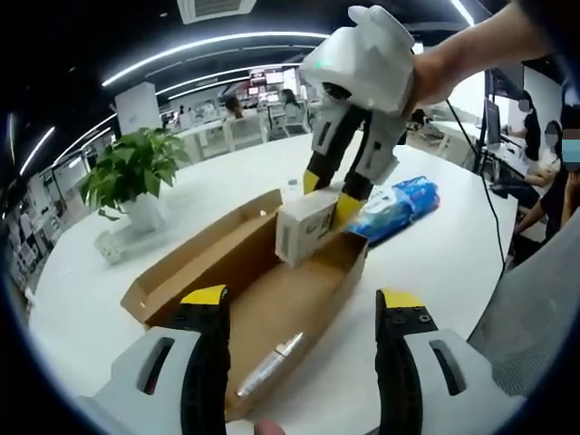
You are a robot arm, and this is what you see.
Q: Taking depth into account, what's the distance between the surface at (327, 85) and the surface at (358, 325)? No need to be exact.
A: 0.28 m
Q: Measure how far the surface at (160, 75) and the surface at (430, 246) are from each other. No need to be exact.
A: 6.42 m
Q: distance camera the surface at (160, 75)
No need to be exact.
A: 3.33 m
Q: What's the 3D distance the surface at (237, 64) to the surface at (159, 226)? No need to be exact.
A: 6.44 m
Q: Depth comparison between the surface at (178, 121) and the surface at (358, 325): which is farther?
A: the surface at (178, 121)
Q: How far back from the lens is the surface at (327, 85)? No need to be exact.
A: 0.11 m
